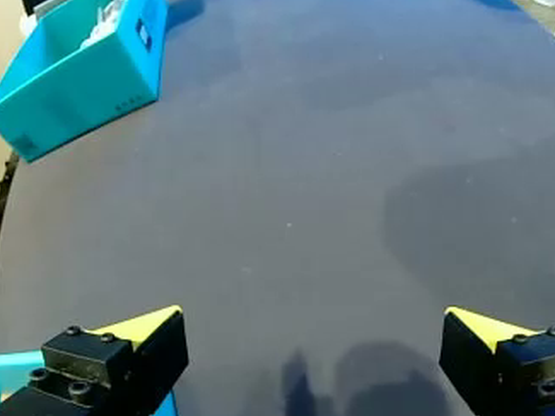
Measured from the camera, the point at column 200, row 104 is 49.7 cm away.
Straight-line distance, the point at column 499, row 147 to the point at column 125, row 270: 44.1 cm.
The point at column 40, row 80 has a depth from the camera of 43.6 cm.
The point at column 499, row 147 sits 33.8 cm from the camera.
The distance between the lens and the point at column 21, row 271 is 43.1 cm.
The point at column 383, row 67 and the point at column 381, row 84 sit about 3.6 cm from each other.
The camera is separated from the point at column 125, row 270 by 38.5 cm.
